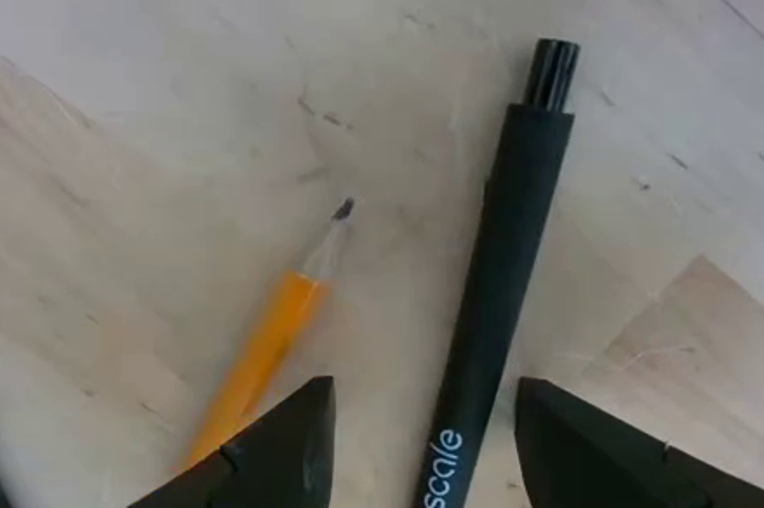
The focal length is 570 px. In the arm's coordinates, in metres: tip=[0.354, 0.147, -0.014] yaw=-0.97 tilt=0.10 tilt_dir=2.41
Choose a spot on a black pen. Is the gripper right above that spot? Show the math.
Black pen: at (477, 331)
Spot straight below the gripper: (438, 404)
Error right in the image ≈ 0.006 m
Error up in the image ≈ 0.018 m
Image right, in the arm's axes = (cos(yaw), sin(yaw)) = (cos(-0.97), sin(-0.97)) = (0.565, -0.825)
Image up, in the arm's axes = (-sin(yaw), cos(yaw)) = (0.825, 0.565)
Move = error right × image right + error up × image up = 0.006 × (0.565, -0.825) + 0.018 × (0.825, 0.565) = (0.018, 0.005) m
New position = tip + move = (0.354, 0.147) + (0.018, 0.005) = (0.372, 0.152) m
Distance to move = √(0.018² + 0.005²) = 0.019 m
Lined up (within 0.02 m)? 0.019 < 0.02, so yes
